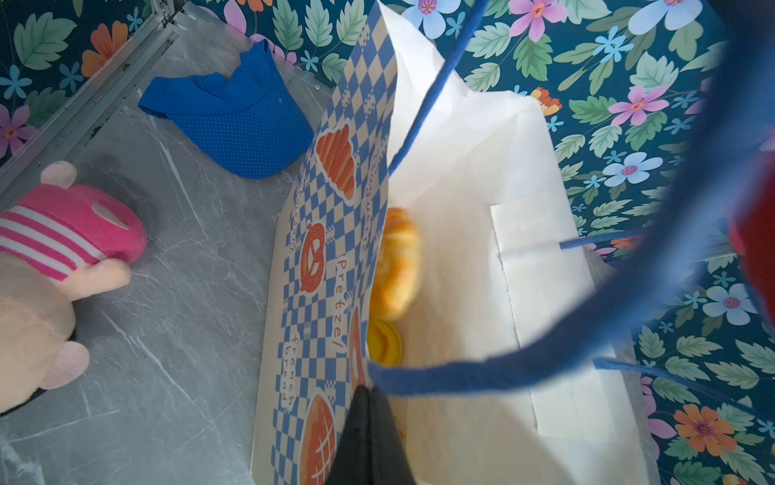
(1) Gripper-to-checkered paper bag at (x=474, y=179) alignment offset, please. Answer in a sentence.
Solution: The in-plane displacement between the gripper axis and the checkered paper bag at (x=474, y=179) amounts to 0.090 meters right and 0.030 meters up.
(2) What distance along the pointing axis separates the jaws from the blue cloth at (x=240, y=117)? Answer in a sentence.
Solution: Measured along the approach axis, the fingertips are short of the blue cloth at (x=240, y=117) by 0.334 meters.
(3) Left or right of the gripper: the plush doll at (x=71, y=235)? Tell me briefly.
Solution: The plush doll at (x=71, y=235) lies to the gripper's left.
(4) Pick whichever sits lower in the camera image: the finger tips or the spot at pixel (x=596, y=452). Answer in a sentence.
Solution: In the camera image, the spot at pixel (x=596, y=452) appears lower than the finger tips.
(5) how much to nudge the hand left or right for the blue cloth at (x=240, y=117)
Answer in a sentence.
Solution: In the left-right direction, the blue cloth at (x=240, y=117) is displaced from the claw by 0.173 meters left.
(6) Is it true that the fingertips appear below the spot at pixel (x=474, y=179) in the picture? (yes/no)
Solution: Yes.
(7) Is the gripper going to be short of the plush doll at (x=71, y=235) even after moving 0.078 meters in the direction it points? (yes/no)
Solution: Yes.
